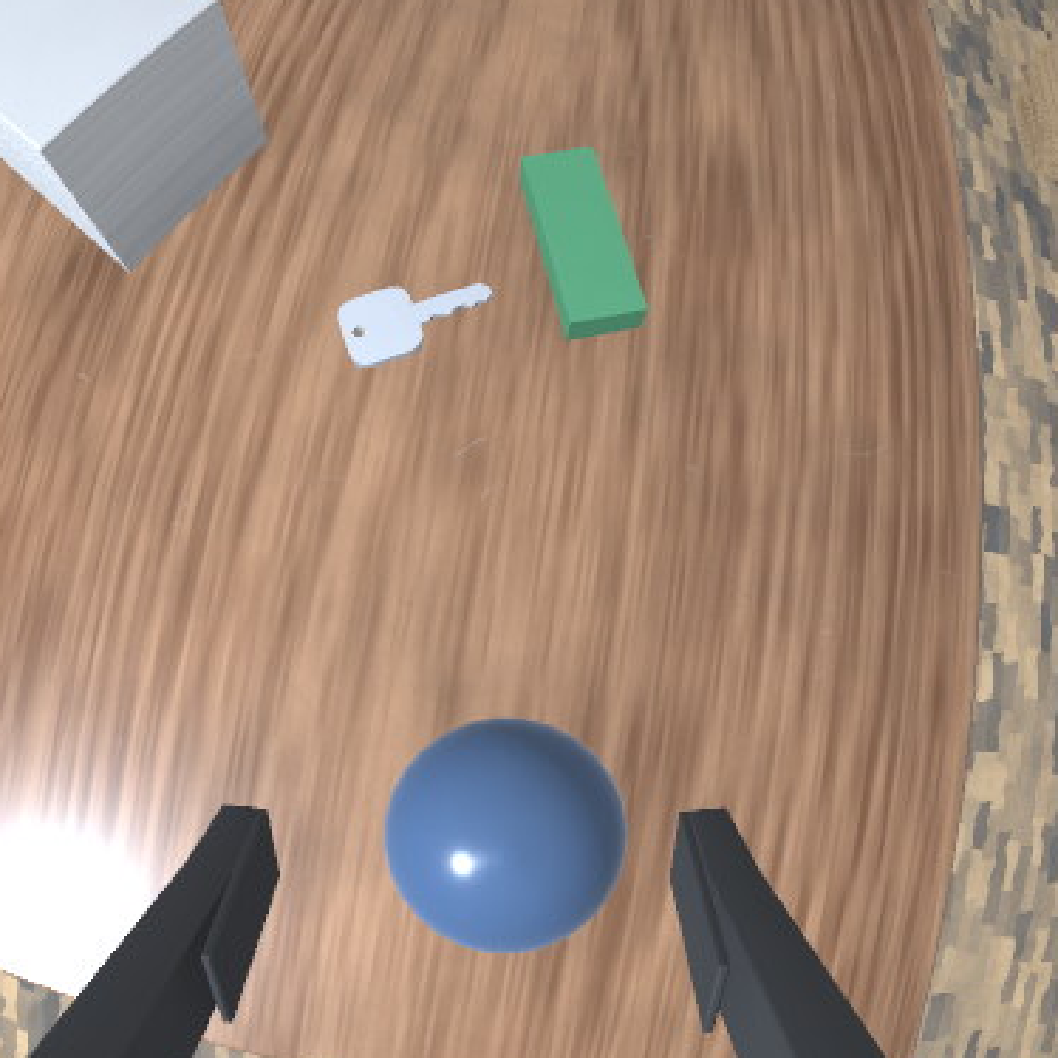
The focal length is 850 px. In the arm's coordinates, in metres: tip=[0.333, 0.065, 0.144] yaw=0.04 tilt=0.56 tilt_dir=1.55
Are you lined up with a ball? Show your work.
Ball: pixel (504, 835)
Going straight down, the gripper lands at: (475, 804)
Offset right in the image ≈ 0.007 m
Offset up in the image ≈ -0.008 m
Image right, in the arm's axes = (cos(yaw), sin(yaw)) = (cos(0.04), sin(0.04)) = (0.999, 0.040)
Image up, in the arm's axes = (-sin(yaw), cos(yaw)) = (-0.040, 0.999)
Move = offset right × image right + offset up × image up = 0.007 × (0.999, 0.040) + (-0.008) × (-0.040, 0.999) = (0.007, -0.008) m
New position = tip + move = (0.333, 0.065) + (0.007, -0.008) = (0.340, 0.057) m
Distance to move = √(0.007² + (-0.008)²) = 0.011 m
Lined up (within 0.02 m)? 0.011 < 0.02, so yes
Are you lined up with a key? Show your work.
Key: pixel (397, 321)
Going straight down, the gripper lands at: (475, 804)
Offset right in the image ≈ -0.028 m
Offset up in the image ≈ 0.154 m
Image right, in the arm's axes = (cos(yaw), sin(yaw)) = (cos(0.04), sin(0.04)) = (0.999, 0.040)
Image up, in the arm's axes = (-sin(yaw), cos(yaw)) = (-0.040, 0.999)
Move = offset right × image right + offset up × image up = -0.028 × (0.999, 0.040) + 0.154 × (-0.040, 0.999) = (-0.034, 0.153) m
New position = tip + move = (0.333, 0.065) + (-0.034, 0.153) = (0.299, 0.218) m
Distance to move = √((-0.034)² + 0.153²) = 0.157 m
Lined up (within 0.02 m)? 0.157 ≥ 0.02, so no
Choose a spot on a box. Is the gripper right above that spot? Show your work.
Box: pixel (80, 69)
Going straight down, the gripper lands at: (475, 804)
Offset right in the image ≈ -0.128 m
Offset up in the image ≈ 0.213 m
Image right, in the arm's axes = (cos(yaw), sin(yaw)) = (cos(0.04), sin(0.04)) = (0.999, 0.040)
Image up, in the arm's axes = (-sin(yaw), cos(yaw)) = (-0.040, 0.999)
Move = offset right × image right + offset up × image up = -0.128 × (0.999, 0.040) + 0.213 × (-0.040, 0.999) = (-0.136, 0.208) m
New position = tip + move = (0.333, 0.065) + (-0.136, 0.208) = (0.197, 0.273) m
Distance to move = √((-0.136)² + 0.208²) = 0.249 m
Lined up (within 0.02 m)? 0.249 ≥ 0.02, so no
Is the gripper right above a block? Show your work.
Block: pixel (581, 244)
Going straight down, the gripper lands at: (475, 804)
Offset right in the image ≈ 0.036 m
Offset up in the image ≈ 0.179 m
Image right, in the arm's axes = (cos(yaw), sin(yaw)) = (cos(0.04), sin(0.04)) = (0.999, 0.040)
Image up, in the arm's axes = (-sin(yaw), cos(yaw)) = (-0.040, 0.999)
Move = offset right × image right + offset up × image up = 0.036 × (0.999, 0.040) + 0.179 × (-0.040, 0.999) = (0.029, 0.180) m
New position = tip + move = (0.333, 0.065) + (0.029, 0.180) = (0.362, 0.245) m
Distance to move = √(0.029² + 0.180²) = 0.182 m
Lined up (within 0.02 m)? 0.182 ≥ 0.02, so no
